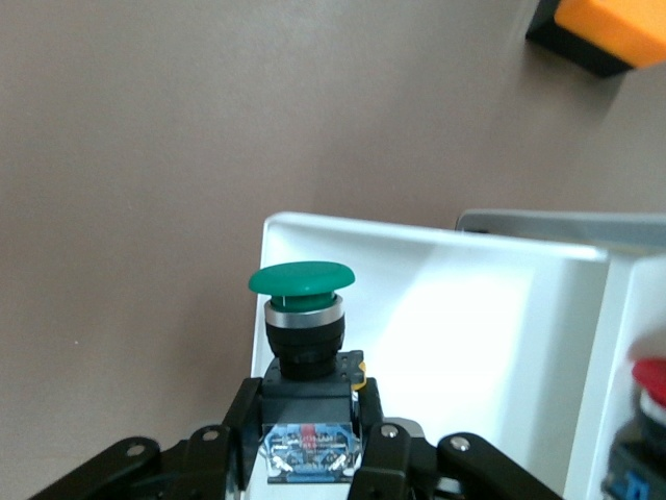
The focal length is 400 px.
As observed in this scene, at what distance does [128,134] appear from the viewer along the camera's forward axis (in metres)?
0.267

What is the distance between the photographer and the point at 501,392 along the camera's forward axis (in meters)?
0.243

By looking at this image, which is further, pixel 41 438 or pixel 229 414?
pixel 41 438

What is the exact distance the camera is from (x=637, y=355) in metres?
0.165

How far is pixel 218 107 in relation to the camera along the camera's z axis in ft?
0.892

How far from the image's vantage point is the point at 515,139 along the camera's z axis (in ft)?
0.999

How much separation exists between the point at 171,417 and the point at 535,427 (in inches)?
9.85

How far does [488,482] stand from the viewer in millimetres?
93

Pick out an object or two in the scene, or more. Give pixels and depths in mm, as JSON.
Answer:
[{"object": "button", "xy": [303, 318], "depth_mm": 134}]

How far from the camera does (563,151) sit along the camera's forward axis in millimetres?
311

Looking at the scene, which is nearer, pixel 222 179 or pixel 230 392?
pixel 222 179

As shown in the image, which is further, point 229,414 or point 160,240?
point 160,240

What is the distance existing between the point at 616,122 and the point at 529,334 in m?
0.201

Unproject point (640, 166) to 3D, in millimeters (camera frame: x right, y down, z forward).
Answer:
(247, -69, 323)

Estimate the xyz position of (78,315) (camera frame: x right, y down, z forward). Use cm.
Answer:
(-18.0, 4.4, 28.0)

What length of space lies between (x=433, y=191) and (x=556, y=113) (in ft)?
0.369

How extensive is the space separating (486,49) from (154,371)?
1.107 feet

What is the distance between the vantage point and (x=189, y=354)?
296 mm
